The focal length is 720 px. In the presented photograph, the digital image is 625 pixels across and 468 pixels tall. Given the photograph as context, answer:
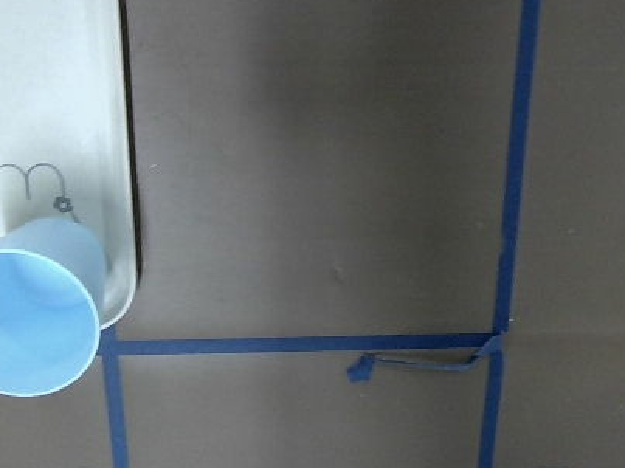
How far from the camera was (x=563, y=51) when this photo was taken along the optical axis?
397mm

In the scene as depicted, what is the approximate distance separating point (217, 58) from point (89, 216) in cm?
11.5

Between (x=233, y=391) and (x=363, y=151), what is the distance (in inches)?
6.70

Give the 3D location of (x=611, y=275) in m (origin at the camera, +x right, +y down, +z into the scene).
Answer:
(0.181, 0.025, 0.447)

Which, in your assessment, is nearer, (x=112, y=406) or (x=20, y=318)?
(x=20, y=318)

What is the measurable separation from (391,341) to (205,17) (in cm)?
22.1

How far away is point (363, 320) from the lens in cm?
44.0

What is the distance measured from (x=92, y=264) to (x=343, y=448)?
208 mm

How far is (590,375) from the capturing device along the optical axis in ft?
1.54

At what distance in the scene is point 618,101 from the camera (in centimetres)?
41.0

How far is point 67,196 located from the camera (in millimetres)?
394

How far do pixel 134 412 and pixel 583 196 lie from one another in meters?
0.30

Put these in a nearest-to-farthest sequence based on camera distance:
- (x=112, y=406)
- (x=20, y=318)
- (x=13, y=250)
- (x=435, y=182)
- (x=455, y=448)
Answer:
(x=13, y=250)
(x=20, y=318)
(x=435, y=182)
(x=112, y=406)
(x=455, y=448)

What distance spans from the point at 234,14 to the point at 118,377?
22.8 cm

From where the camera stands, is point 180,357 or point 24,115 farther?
point 180,357

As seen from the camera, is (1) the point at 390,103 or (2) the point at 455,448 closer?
(1) the point at 390,103

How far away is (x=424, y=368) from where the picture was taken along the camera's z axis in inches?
17.93

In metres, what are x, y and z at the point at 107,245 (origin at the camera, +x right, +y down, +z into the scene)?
(-0.118, 0.007, 0.406)

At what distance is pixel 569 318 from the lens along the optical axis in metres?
0.45

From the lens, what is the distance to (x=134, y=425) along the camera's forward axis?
449mm

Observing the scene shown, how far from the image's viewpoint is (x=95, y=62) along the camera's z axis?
37.0cm

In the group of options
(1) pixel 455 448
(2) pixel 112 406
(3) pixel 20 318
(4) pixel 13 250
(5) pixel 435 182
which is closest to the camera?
(4) pixel 13 250

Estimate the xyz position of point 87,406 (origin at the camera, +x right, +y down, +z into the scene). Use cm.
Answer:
(-14.0, 10.8, 44.2)
